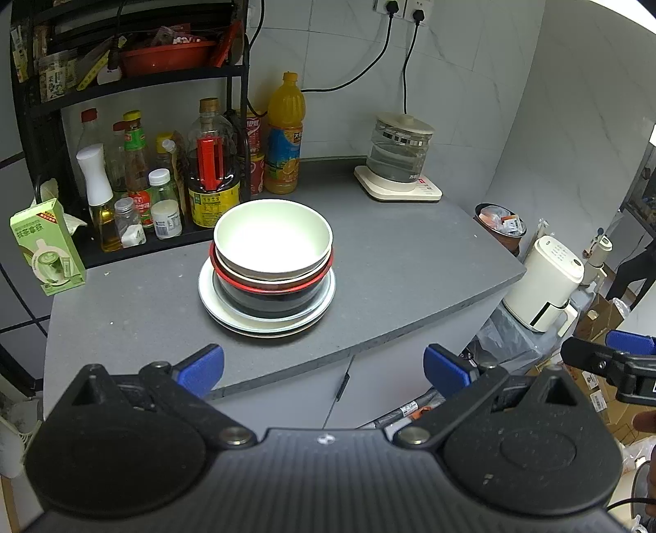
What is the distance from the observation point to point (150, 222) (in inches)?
20.45

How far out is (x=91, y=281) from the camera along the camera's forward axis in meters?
0.431

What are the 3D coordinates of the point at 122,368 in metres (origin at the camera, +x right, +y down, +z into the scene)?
(-0.282, 0.138, 0.338)

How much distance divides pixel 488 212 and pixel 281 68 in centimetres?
92.9

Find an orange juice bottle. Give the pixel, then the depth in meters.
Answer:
(283, 135), 0.608 meters

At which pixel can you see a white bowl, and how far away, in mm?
(273, 238), 422 mm

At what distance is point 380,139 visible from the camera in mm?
688

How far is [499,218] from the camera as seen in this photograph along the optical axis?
1.042 m

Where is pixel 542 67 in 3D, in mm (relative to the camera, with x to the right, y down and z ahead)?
(873, -811, 793)

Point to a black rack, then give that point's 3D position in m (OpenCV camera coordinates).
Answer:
(123, 82), at (-0.304, -0.278, 0.317)

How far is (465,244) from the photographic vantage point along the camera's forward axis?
66.5 cm

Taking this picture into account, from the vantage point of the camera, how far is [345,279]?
20.80 inches

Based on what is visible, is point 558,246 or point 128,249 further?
point 558,246

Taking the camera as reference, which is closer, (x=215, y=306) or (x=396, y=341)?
(x=215, y=306)

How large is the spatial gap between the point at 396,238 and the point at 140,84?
56.9cm

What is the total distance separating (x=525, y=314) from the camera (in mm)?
812

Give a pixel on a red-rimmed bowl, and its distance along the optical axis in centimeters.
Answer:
(271,283), 34.8 centimeters

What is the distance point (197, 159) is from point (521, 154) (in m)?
1.230

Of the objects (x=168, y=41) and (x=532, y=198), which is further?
(x=532, y=198)

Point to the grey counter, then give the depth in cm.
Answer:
(410, 263), 58.7 cm

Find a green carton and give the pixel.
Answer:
(47, 246)

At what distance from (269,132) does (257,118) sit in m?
0.044

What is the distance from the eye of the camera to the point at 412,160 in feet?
2.287
